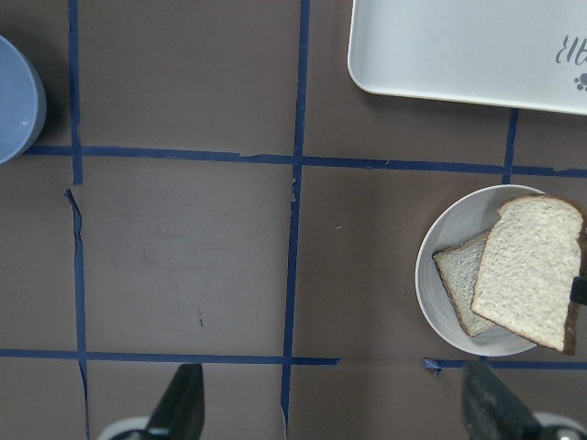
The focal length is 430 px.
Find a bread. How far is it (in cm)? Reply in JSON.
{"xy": [533, 258], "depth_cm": 39.2}
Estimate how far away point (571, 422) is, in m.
0.55
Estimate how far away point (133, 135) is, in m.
0.45
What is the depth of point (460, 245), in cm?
48.3
